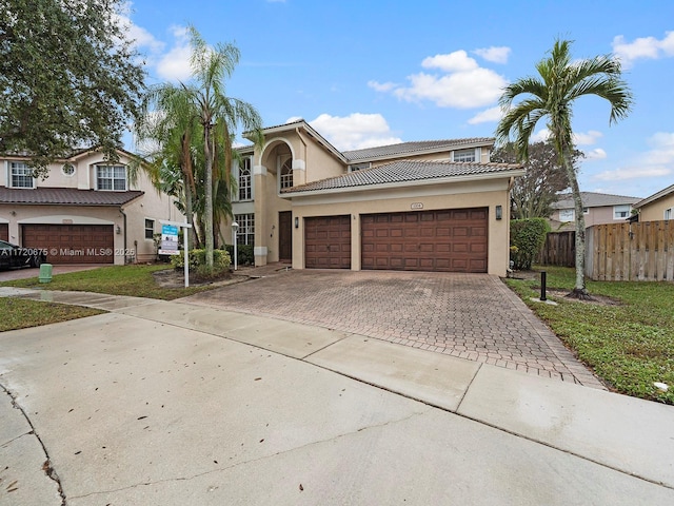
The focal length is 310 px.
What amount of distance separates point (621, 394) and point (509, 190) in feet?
32.2

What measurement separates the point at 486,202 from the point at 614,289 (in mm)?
4638

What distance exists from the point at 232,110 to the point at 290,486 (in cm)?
1191

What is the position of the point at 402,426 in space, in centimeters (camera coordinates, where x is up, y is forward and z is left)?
(-149, 264, -57)

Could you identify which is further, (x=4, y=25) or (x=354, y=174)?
(x=354, y=174)

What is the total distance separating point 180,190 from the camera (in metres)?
16.2

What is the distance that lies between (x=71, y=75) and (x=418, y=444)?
10.1 meters

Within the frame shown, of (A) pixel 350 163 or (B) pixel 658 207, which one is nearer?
(B) pixel 658 207

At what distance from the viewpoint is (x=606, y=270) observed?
1076cm

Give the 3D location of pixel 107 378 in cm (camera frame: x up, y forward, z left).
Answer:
(-148, 362, 270)

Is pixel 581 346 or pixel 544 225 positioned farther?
pixel 544 225

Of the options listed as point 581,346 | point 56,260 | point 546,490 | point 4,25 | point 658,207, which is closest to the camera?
point 546,490

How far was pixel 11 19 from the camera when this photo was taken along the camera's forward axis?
20.0 ft

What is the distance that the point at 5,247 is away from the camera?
50.4 feet

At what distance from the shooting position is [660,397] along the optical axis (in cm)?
303

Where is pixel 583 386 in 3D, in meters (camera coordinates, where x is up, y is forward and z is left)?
(-1.43, 3.29, -2.64)

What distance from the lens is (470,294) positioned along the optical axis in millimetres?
8086

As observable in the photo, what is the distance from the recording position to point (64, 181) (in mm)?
20016

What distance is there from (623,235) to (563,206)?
3275 cm

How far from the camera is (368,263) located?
13.6m

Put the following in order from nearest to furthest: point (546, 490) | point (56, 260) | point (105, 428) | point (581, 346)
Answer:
point (546, 490) → point (105, 428) → point (581, 346) → point (56, 260)

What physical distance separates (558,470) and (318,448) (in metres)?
1.69

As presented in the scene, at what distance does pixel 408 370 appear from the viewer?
3.70 meters
